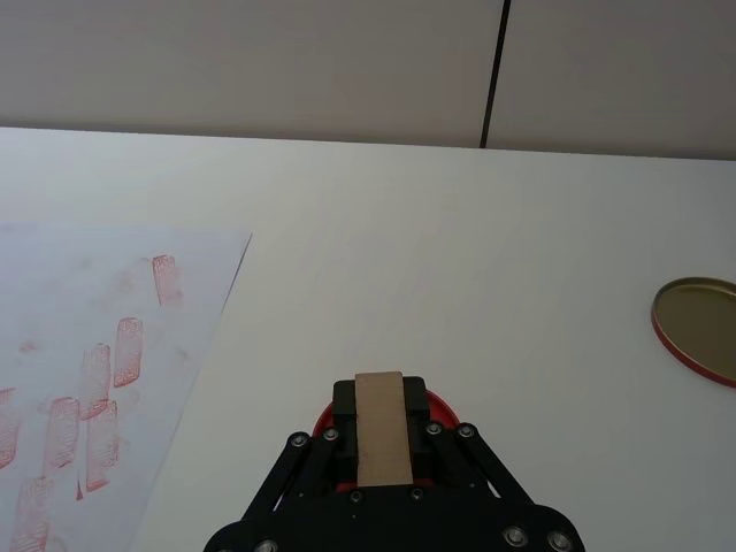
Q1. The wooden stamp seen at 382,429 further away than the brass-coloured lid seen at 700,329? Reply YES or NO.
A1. NO

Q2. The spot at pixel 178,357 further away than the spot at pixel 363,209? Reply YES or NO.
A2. NO

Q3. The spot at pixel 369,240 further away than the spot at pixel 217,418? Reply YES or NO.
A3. YES

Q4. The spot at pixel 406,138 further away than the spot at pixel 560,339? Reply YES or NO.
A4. YES

